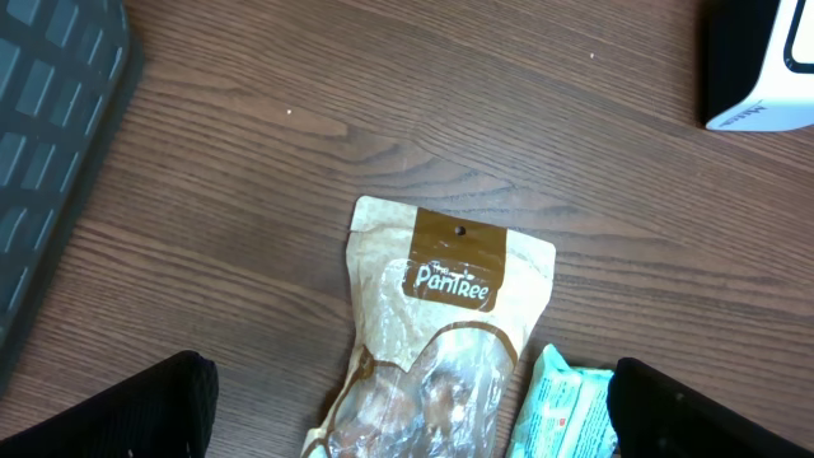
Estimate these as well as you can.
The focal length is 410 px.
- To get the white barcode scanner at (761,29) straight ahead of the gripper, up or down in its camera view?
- Up
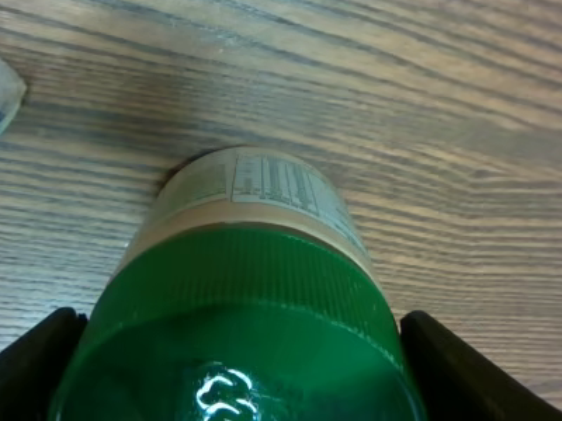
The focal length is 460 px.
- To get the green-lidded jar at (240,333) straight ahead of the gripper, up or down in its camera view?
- Up
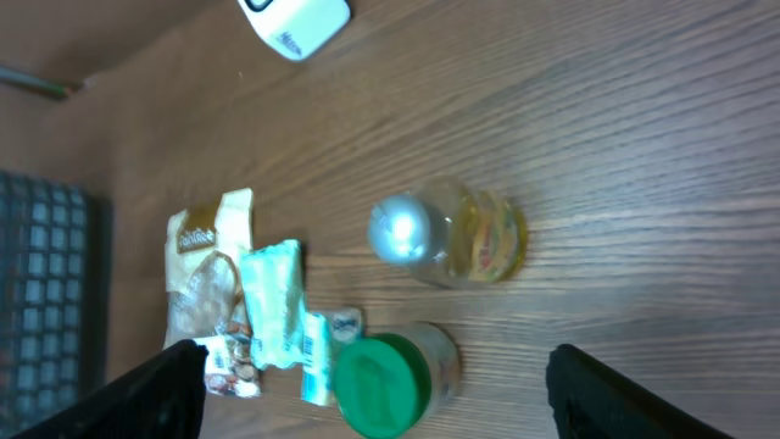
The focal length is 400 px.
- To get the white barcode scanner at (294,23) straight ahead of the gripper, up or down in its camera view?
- Up
